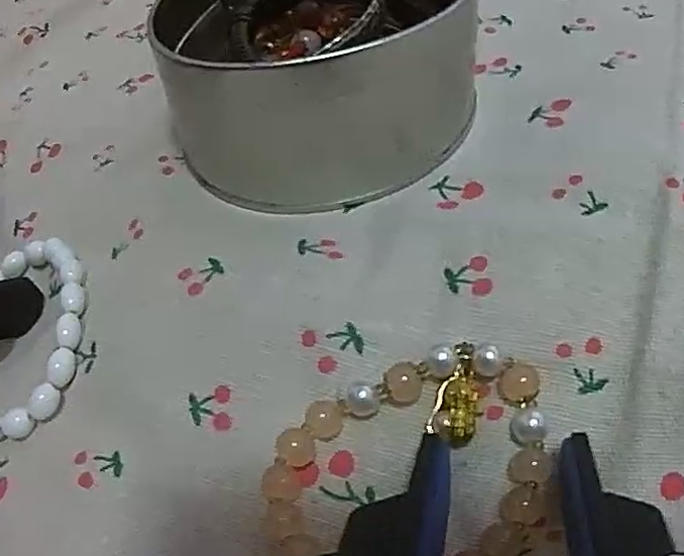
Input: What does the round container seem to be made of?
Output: It seems to be made of silvery metal.
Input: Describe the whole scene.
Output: A string of peach and pearly white beads with a gold-coloured charm lies between dark gripper jaws on a pale cloth printed with cherries. A string of white beads is partly visible at the left. At the top, a round silvery tin holds some jewellery-like items, including orange beads.
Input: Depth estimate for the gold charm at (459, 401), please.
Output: approximately 0.123 metres
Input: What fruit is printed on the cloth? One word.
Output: Cherries
